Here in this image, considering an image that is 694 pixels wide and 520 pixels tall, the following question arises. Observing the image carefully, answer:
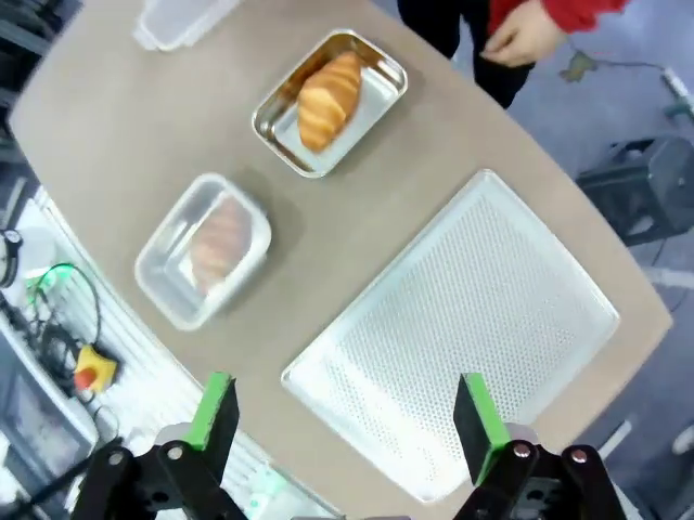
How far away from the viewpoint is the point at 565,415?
50.3cm

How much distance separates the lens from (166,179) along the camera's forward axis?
0.537 m

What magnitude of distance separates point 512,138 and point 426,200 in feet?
0.496

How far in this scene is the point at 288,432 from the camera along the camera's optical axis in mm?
546

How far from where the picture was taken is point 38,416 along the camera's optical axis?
69.5cm

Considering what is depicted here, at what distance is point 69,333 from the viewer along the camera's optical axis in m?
0.722

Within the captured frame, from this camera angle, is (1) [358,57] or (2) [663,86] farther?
(2) [663,86]

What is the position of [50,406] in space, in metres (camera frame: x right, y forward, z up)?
(-0.693, 0.684, -0.323)

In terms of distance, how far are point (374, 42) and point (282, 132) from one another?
185 millimetres

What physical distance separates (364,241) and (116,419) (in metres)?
0.702

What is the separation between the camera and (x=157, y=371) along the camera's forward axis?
71.2cm

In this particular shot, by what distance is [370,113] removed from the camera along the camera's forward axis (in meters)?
0.498

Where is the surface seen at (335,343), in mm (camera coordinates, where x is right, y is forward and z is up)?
(-17, 528, -103)

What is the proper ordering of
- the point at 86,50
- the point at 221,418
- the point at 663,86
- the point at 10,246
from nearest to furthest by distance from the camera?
the point at 221,418 < the point at 86,50 < the point at 10,246 < the point at 663,86

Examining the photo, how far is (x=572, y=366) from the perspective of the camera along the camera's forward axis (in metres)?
0.493

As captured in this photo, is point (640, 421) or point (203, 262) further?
point (640, 421)

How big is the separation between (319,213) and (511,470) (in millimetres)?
461

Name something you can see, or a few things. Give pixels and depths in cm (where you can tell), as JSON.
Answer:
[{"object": "clear container", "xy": [175, 298]}, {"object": "steel tin", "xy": [380, 103], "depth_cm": 49.5}]
